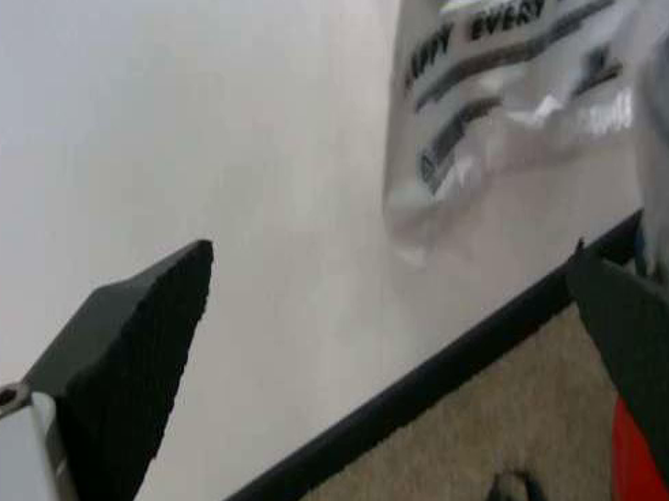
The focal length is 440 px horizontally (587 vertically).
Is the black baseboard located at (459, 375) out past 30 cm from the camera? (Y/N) Y
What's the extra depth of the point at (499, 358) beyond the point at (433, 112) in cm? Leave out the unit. 14.3
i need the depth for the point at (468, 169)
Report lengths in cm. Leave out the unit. 42.5
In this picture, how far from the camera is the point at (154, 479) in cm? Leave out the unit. 44.5
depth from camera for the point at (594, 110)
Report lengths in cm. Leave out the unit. 40.5
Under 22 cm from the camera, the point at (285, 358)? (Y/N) N
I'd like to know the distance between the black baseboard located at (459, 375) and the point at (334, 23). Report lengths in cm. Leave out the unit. 33.8
